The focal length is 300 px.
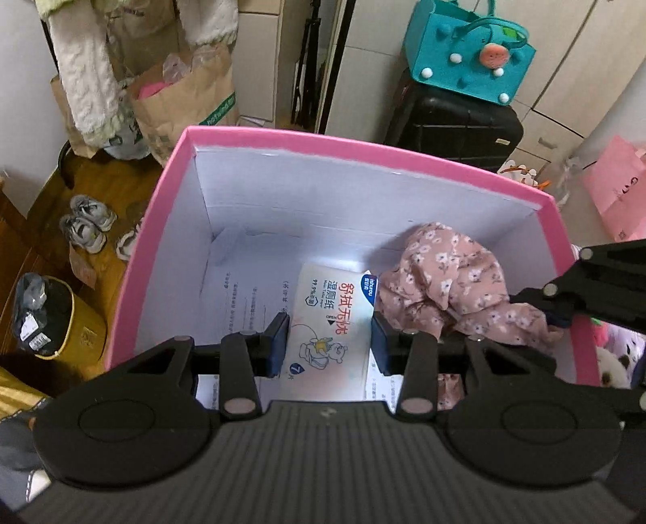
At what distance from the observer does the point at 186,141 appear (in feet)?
0.363

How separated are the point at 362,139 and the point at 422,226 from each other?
2.926ft

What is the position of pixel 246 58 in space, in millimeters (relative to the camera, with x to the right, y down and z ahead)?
(-260, -627, 820)

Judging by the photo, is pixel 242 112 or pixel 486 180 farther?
pixel 242 112

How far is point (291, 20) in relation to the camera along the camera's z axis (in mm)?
742

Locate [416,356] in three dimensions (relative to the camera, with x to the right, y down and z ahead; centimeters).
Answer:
(2.8, 3.3, 8.6)

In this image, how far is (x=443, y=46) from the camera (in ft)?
1.647

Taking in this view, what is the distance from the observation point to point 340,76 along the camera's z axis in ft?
2.510

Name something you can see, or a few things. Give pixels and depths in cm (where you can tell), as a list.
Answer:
- pink box (363, 155): 12.8 cm
- black suitcase (452, 121): 62.6 cm
- teal bag (468, 61): 52.2 cm
- brown paper bag (182, 97): 61.1 cm
- yellow bin (53, 319)

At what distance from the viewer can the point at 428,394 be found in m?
0.062

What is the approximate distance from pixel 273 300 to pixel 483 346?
0.133m

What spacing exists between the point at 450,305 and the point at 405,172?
0.068 m

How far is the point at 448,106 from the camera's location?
0.602 meters

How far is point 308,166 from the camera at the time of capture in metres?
0.132

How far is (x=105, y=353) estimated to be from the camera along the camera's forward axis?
25.96 inches

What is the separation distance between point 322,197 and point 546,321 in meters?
0.123

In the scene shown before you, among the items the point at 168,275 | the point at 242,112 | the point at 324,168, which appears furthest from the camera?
the point at 242,112

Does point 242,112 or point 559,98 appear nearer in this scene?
point 559,98
